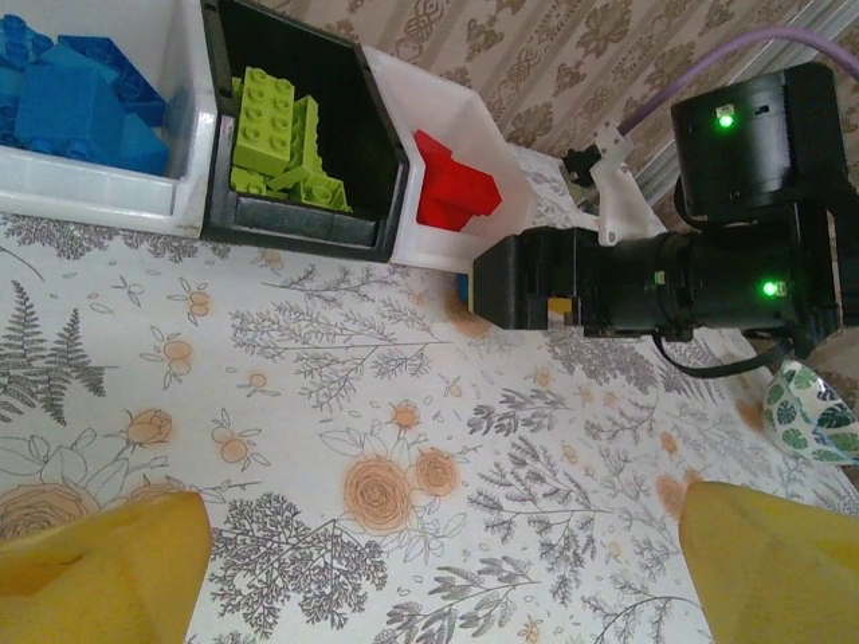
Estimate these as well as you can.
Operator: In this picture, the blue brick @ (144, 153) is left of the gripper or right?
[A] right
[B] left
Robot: [B]
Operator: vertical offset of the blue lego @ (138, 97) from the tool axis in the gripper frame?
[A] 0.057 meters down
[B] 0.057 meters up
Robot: [B]
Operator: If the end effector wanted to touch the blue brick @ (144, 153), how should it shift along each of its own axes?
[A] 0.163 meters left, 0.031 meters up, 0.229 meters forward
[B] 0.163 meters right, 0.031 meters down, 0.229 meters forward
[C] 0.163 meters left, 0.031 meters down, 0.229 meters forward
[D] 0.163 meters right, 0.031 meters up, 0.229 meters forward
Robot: [A]
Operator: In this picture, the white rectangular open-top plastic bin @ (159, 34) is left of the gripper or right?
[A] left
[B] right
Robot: [A]
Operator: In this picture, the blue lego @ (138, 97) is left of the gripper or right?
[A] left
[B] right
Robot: [A]
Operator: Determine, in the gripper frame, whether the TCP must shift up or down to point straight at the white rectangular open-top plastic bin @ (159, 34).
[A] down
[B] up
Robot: [B]
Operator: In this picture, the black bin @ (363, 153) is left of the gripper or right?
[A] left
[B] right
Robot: [A]
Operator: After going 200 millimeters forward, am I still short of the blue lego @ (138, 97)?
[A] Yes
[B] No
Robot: [A]
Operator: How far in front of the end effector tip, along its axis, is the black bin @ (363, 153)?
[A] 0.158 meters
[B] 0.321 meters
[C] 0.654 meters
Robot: [B]
